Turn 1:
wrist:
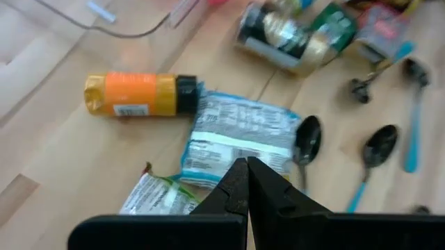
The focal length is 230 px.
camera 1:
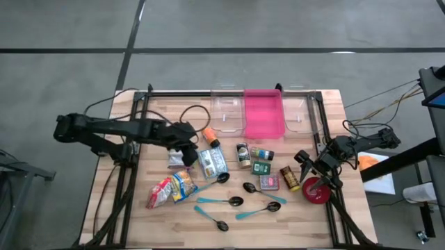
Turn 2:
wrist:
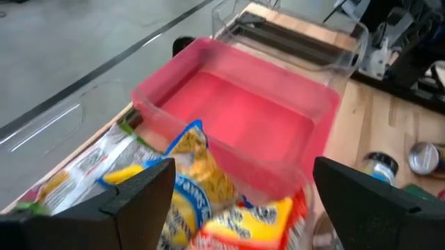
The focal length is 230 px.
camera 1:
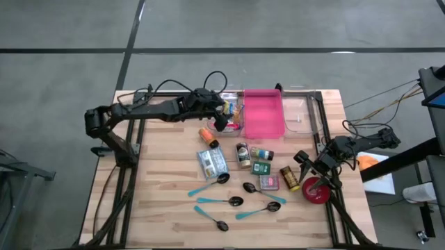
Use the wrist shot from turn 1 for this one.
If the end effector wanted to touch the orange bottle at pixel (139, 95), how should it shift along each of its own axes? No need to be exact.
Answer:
98 mm to the left / 7 mm up / 132 mm forward.
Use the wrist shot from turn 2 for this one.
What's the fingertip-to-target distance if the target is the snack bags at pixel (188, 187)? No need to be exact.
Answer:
Around 113 mm.
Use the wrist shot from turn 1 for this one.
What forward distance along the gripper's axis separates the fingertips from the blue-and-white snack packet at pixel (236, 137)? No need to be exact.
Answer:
Around 136 mm.
